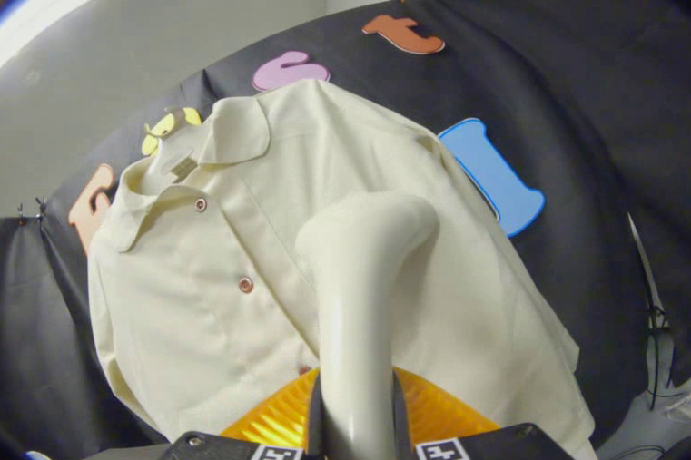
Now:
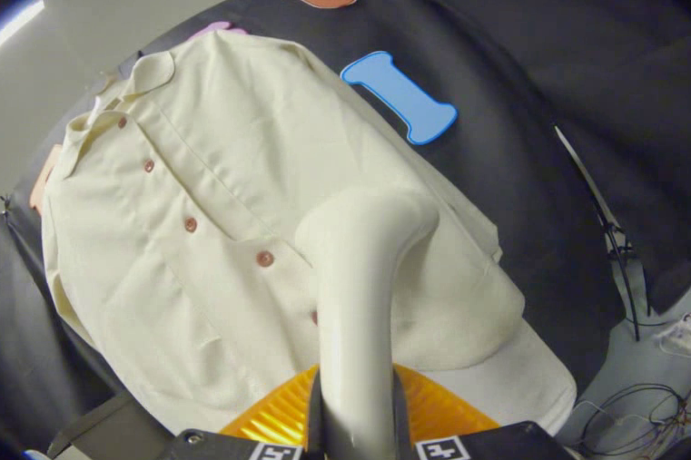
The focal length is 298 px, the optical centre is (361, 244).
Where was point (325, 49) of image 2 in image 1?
[416, 107]
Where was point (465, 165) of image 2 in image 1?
[546, 258]
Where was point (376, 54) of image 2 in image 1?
[469, 122]
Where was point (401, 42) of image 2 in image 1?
[491, 105]
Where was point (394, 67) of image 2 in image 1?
[487, 140]
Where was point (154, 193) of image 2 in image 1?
[260, 322]
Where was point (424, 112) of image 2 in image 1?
[514, 198]
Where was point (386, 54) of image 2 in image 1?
[479, 123]
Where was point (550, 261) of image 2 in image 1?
[601, 348]
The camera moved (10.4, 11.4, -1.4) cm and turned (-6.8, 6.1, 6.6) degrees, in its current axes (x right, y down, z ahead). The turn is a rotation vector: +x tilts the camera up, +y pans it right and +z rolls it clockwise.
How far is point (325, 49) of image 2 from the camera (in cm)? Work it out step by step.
Match in image 1: (416, 107)
Lens distortion: too large to triangulate
Depth: about 60.6 cm
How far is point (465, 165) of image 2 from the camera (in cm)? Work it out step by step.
Match in image 1: (546, 258)
Lens distortion: too large to triangulate
Depth: about 59.2 cm
